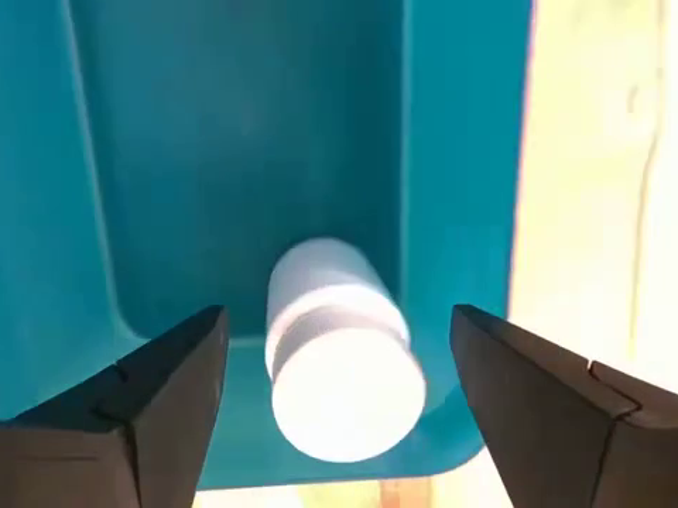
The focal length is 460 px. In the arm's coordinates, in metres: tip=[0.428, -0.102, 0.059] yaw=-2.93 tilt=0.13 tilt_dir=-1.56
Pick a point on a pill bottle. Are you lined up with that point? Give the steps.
Pill bottle: pixel (336, 353)
Spot straight below the gripper: (351, 329)
Offset right in the image ~ -0.004 m
Offset up in the image ~ -0.002 m
Image right, in the arm's axes = (cos(yaw), sin(yaw)) = (cos(-2.93), sin(-2.93)) = (-0.978, -0.210)
Image up, in the arm's axes = (-sin(yaw), cos(yaw)) = (0.210, -0.978)
Move = offset right * image right + offset up * image up = -0.004 * (-0.978, -0.210) + (-0.002) * (0.210, -0.978) = (0.003, 0.003) m
New position = tip + move = (0.428, -0.102) + (0.003, 0.003) = (0.431, -0.099) m
Length of the move = sqrt(0.003**2 + 0.003**2) = 0.004 m
Lined up (within 0.02 m)? 0.004 < 0.02, so yes
